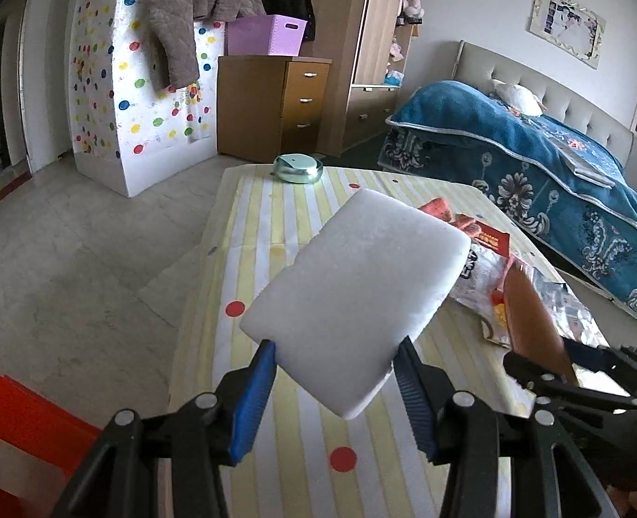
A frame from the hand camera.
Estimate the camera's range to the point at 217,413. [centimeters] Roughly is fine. 7
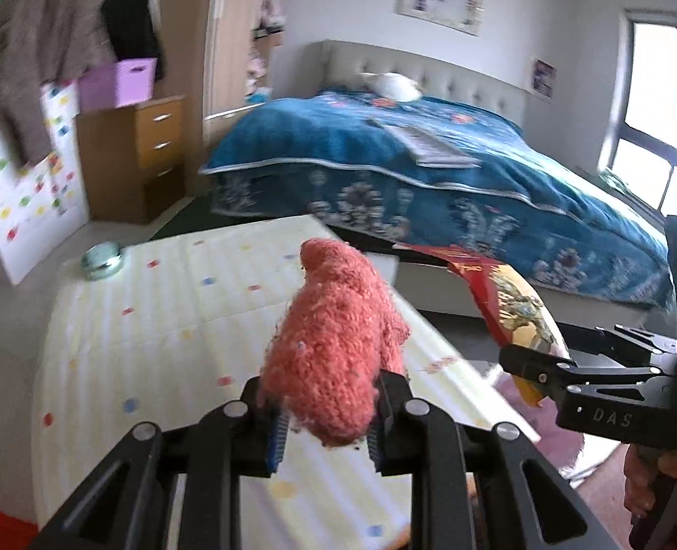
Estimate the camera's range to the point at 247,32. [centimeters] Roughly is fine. 136
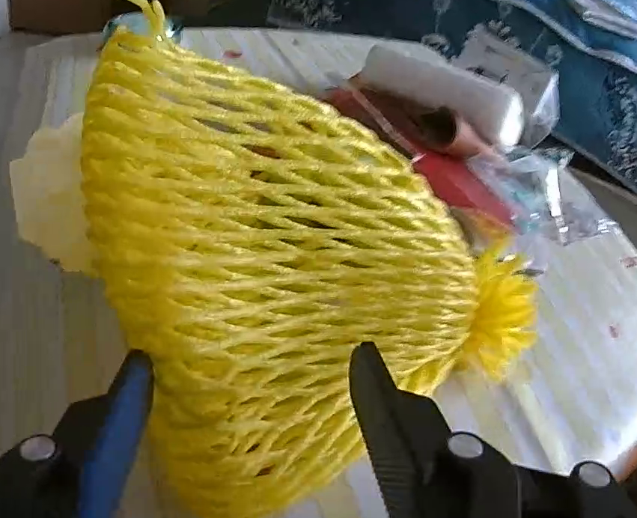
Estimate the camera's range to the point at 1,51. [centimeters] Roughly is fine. 107
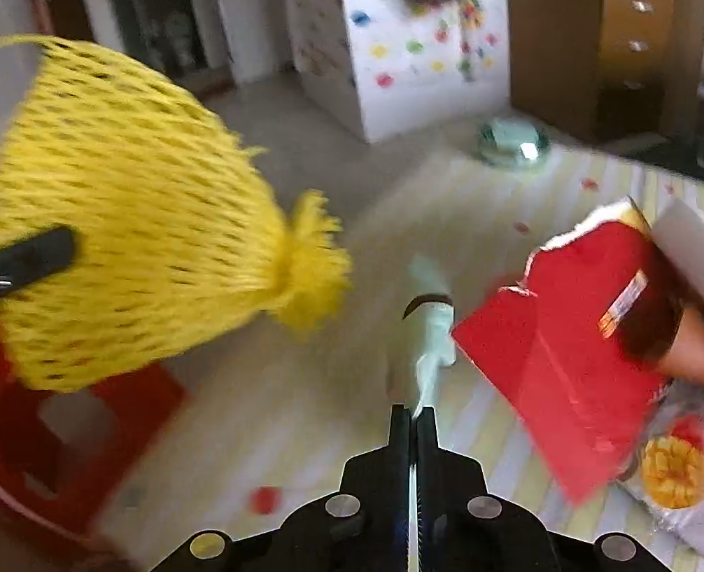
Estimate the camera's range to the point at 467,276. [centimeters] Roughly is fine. 26
